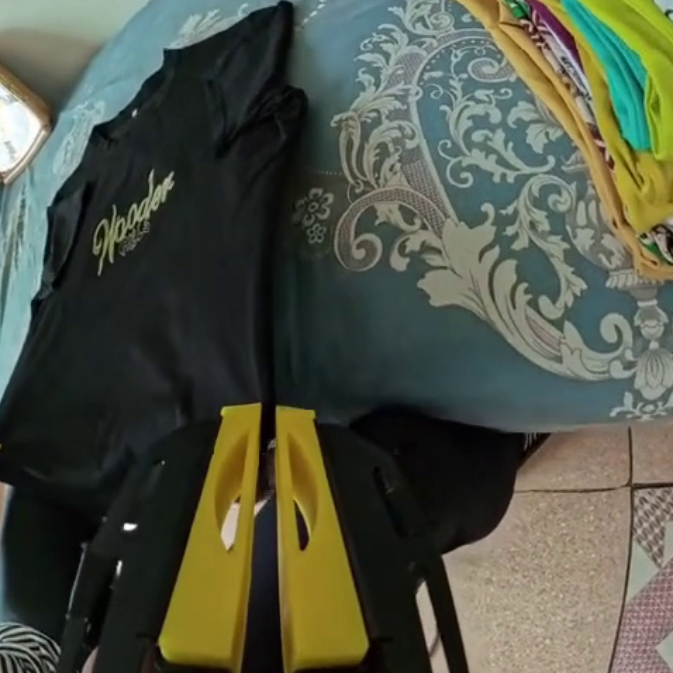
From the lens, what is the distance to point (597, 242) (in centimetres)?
26.3

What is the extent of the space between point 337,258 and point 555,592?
849mm

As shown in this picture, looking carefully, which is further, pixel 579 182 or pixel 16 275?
pixel 16 275

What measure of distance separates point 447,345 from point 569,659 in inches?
34.89

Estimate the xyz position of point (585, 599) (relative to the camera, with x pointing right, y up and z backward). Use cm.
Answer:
(57.8, -52.3, -65.4)

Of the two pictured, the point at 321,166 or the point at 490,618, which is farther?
the point at 490,618

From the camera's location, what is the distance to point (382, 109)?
1.272ft

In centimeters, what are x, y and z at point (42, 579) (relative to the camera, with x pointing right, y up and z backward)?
(-44.1, -35.4, -40.7)

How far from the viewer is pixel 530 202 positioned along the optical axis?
0.294 meters

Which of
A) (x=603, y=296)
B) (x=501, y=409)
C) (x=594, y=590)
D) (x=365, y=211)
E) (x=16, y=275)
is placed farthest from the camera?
(x=16, y=275)

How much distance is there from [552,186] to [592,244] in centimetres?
5.6

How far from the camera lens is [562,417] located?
11.83 inches

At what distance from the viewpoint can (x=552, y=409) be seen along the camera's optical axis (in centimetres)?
29.4

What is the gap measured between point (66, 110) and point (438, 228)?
4.065 feet

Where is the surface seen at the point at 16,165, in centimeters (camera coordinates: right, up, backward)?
(-109.8, 69.4, -107.9)

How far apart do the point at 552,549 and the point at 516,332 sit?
723mm

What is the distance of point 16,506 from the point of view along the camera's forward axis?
0.479 metres

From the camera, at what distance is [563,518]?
0.731m

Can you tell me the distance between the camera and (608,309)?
0.250 metres

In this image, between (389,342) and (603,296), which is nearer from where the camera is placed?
(603,296)

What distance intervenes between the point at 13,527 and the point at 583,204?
0.845 meters

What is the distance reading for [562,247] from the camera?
275 millimetres

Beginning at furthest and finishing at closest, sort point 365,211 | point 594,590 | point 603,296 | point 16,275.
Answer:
point 16,275
point 594,590
point 365,211
point 603,296
